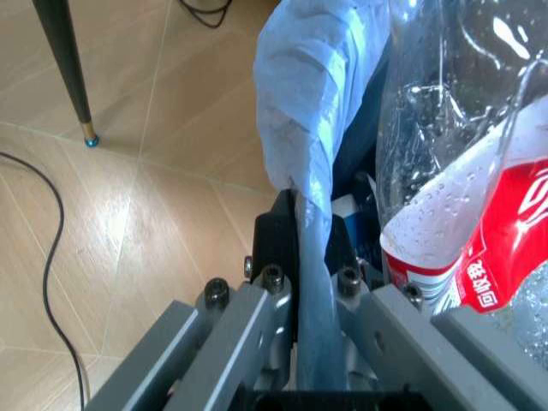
Which is further into the scene, pixel (321, 187) or pixel (105, 63)?
A: pixel (105, 63)
B: pixel (321, 187)

A: pixel (105, 63)

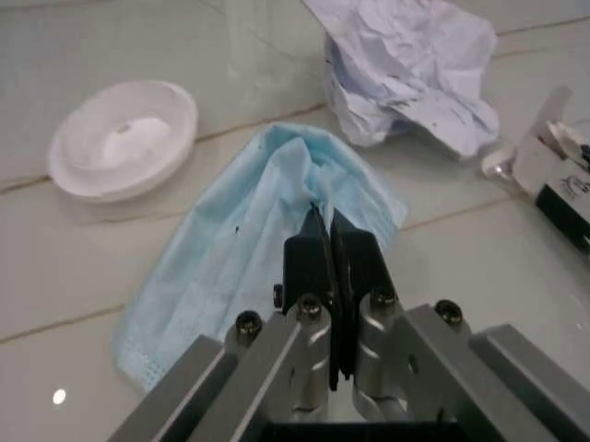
Which is further into the scene, the blue face mask at (249, 267) or the white lid at (124, 138)?
A: the white lid
B: the blue face mask

A: the white lid

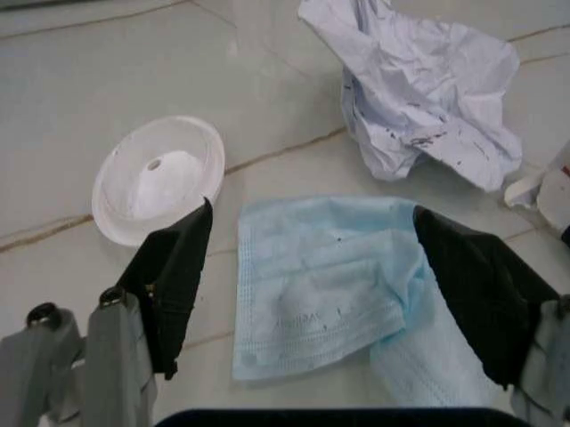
Which is further into the scene, the small white lid at (160, 178) or pixel (489, 269)?
A: pixel (489, 269)
B: the small white lid at (160, 178)

B: the small white lid at (160, 178)

